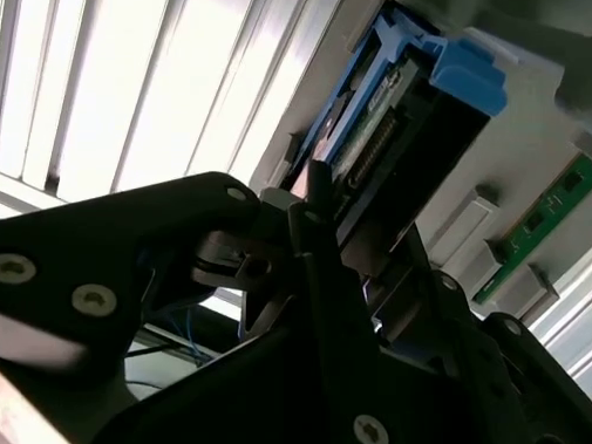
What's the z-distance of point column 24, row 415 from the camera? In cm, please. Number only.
6.8
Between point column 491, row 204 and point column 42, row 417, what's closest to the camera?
point column 42, row 417
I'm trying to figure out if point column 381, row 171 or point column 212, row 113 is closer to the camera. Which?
point column 381, row 171
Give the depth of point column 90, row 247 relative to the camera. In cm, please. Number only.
8.2
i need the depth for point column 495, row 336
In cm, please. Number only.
11.4
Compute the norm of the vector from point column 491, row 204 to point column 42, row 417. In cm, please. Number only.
25.1
